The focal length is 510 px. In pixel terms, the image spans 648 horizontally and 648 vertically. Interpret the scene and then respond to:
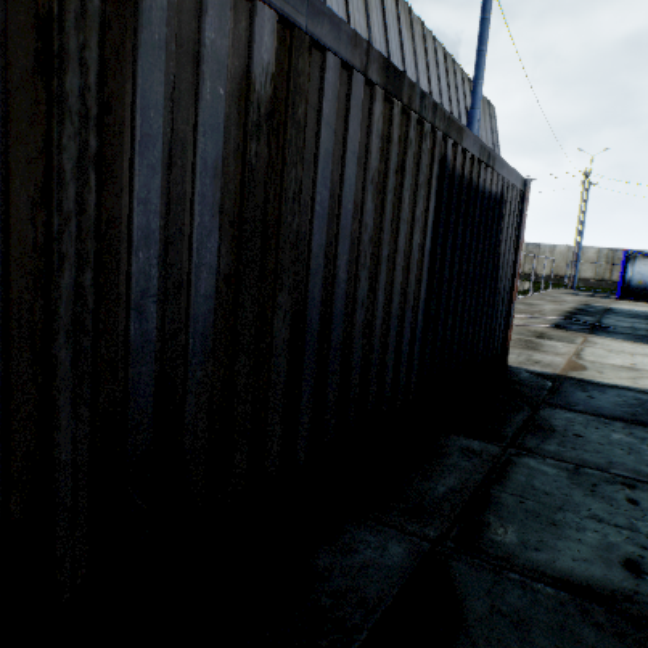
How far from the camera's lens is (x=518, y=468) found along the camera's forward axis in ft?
14.8

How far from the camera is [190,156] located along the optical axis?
2042 millimetres

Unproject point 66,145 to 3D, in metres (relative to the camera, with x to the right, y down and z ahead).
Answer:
(-0.79, -0.55, 1.58)

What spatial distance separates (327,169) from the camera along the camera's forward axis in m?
2.88

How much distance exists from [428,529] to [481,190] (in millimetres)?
3770

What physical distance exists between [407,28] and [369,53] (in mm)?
19589

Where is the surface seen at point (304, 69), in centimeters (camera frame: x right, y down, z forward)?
(-9, -128, 256)

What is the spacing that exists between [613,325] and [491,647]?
648 inches

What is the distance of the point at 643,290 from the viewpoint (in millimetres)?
29416

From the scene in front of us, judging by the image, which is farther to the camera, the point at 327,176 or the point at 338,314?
the point at 338,314

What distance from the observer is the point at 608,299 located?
1175 inches

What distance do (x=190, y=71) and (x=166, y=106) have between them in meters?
0.21

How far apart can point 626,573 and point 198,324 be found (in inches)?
115

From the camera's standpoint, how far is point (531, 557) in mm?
3178

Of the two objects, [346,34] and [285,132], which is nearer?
[285,132]

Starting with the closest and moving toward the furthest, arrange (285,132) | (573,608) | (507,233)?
(285,132) → (573,608) → (507,233)

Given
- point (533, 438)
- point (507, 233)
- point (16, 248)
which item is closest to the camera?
point (16, 248)

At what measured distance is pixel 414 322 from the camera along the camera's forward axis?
447cm

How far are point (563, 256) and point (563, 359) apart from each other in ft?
135

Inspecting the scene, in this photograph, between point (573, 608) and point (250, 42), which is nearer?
point (250, 42)

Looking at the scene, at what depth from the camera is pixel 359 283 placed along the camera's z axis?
343 centimetres

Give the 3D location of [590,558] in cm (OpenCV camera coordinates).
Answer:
(166, 145, 321)

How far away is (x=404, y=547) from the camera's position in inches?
125
